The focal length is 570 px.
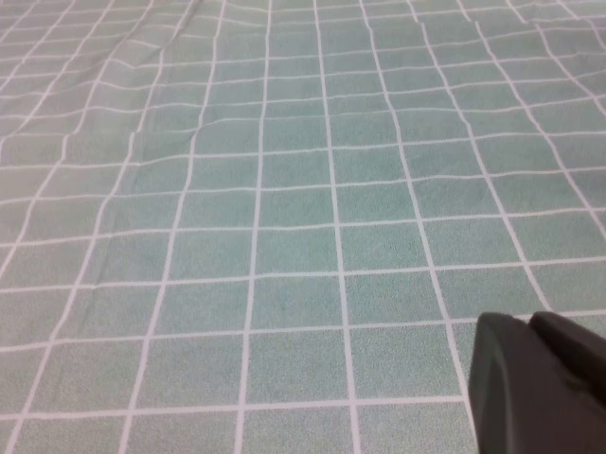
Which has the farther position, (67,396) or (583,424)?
(67,396)

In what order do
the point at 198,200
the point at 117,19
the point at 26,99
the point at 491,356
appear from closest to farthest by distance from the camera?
the point at 491,356 → the point at 198,200 → the point at 26,99 → the point at 117,19

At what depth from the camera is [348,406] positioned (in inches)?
9.63

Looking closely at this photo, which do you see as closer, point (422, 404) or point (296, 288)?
point (422, 404)

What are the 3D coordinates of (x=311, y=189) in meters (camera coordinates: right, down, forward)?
(0.008, -0.029, 0.361)

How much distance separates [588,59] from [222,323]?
0.374 meters

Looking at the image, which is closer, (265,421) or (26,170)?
(265,421)

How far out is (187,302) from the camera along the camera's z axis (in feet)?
0.972

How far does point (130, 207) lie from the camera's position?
360 millimetres

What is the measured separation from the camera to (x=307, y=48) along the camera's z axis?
0.518 m

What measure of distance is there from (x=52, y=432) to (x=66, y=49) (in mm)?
415

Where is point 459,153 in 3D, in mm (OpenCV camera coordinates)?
(106, -54, 379)

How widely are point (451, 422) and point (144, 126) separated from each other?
1.016 feet

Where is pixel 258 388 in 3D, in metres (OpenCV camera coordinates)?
(-0.018, 0.068, 0.254)

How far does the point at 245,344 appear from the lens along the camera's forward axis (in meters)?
0.273

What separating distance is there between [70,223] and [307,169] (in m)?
0.152

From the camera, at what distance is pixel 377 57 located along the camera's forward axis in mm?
495

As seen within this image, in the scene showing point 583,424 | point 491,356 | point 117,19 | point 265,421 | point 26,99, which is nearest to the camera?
point 583,424

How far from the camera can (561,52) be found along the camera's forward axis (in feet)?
1.560

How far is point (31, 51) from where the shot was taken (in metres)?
0.550

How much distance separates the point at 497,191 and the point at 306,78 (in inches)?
7.89

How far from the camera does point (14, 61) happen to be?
0.536 metres

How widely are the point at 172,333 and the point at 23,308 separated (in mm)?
85
